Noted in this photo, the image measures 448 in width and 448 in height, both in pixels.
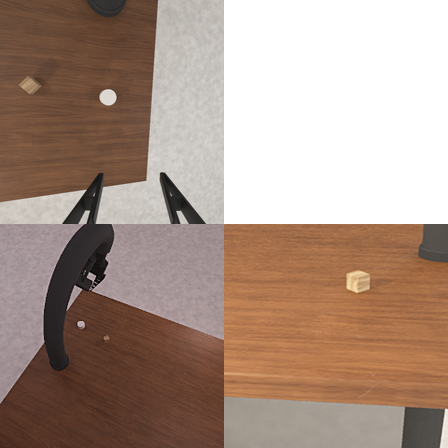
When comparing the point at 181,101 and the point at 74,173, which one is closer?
the point at 74,173

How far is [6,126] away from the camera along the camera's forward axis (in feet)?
1.058

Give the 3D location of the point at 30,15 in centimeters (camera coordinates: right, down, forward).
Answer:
(-16.1, -19.2, 30.2)

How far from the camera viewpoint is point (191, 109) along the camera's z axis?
149.6cm

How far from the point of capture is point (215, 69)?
58.49 inches

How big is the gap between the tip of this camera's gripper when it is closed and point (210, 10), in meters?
1.922

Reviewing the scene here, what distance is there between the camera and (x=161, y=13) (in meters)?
1.288

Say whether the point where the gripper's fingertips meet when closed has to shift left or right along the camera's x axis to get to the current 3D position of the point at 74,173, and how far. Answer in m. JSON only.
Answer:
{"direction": "left", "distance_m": 0.110}

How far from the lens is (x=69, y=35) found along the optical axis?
32.0 cm

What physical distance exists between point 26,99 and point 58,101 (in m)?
0.063

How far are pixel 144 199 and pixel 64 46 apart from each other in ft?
5.541

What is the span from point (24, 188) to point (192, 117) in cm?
160.2

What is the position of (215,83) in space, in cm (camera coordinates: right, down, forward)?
(115.3, -32.0, 151.1)

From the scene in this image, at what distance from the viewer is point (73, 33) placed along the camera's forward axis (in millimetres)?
321

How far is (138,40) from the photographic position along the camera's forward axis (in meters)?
0.350

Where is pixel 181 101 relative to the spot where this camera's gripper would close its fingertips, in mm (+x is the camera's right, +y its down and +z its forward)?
(719, -165, 1329)

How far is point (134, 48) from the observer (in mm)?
350

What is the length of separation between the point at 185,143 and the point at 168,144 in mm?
221

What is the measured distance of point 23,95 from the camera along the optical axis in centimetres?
32.0

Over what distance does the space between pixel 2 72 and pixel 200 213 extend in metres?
2.393

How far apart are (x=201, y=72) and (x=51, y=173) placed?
1659 millimetres

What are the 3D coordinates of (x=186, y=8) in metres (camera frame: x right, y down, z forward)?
(0.722, -0.994, 1.327)
